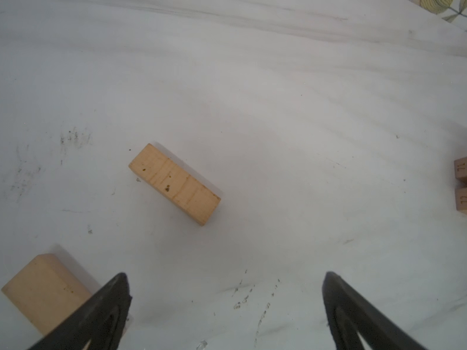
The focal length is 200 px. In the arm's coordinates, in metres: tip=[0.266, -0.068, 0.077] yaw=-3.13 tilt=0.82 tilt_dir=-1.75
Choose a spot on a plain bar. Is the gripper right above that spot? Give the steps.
Plain bar: at (174, 183)
Spot straight below the gripper: (207, 269)
Offset right in the image ≈ -0.029 m
Offset up in the image ≈ 0.060 m
Image right, in the arm's axes = (cos(yaw), sin(yaw)) = (cos(-3.13), sin(-3.13)) = (-1.000, -0.012)
Image up, in the arm's axes = (-sin(yaw), cos(yaw)) = (0.012, -1.000)
Move = offset right × image right + offset up × image up = -0.029 × (-1.000, -0.012) + 0.060 × (0.012, -1.000) = (0.030, -0.060) m
New position = tip + move = (0.266, -0.068) + (0.030, -0.060) = (0.296, -0.128) m
Length of the move = √(0.030² + (-0.060)²) = 0.067 m
Lined up (within 0.02 m)? 0.067 ≥ 0.02, so no
